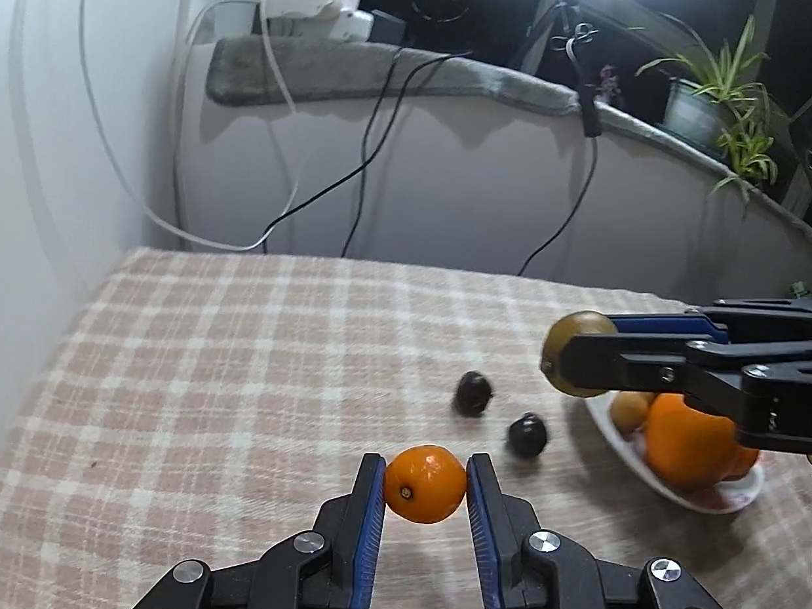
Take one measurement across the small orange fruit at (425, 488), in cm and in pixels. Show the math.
Actual size ≈ 2.4 cm
Edge pixels: (425, 444), (425, 524)
Size in the image = 524 - 444 = 80 px
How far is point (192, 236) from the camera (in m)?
0.448
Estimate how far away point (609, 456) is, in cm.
24.1
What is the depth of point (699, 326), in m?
0.129
